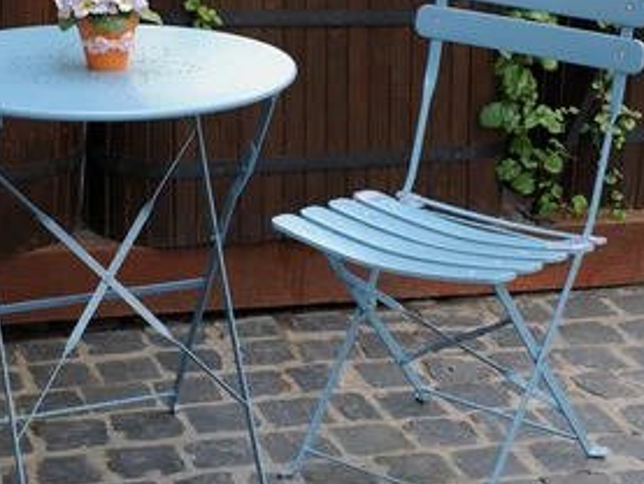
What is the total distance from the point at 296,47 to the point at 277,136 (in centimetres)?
27

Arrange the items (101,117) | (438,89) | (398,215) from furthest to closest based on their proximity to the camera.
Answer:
(438,89) → (398,215) → (101,117)

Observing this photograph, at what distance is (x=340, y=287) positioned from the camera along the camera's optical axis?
5205mm

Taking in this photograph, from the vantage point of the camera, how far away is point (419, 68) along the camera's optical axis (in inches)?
201

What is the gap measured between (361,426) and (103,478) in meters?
0.72

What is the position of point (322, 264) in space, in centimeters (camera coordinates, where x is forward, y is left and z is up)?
(518, 0, -7)

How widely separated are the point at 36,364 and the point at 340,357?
0.96m

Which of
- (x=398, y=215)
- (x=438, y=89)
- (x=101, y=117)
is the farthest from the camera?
(x=438, y=89)

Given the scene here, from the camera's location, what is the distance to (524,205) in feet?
18.3

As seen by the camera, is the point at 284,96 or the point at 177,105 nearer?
the point at 177,105

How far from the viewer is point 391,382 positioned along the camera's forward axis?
15.6 feet

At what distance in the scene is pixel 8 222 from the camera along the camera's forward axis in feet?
15.8

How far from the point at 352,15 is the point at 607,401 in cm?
130

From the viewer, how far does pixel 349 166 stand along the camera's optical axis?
16.8 feet

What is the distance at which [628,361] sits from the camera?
4994 millimetres

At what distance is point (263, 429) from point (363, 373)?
1.48ft

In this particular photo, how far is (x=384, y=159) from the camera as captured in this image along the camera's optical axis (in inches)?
203

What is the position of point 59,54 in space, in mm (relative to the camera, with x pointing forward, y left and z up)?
(4110, 632, 449)

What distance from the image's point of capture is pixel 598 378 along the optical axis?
487 centimetres

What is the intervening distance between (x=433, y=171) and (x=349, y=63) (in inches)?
17.8

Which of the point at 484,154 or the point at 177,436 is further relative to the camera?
the point at 484,154

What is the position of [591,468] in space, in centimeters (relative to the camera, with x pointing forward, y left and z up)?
(435, -67, -56)
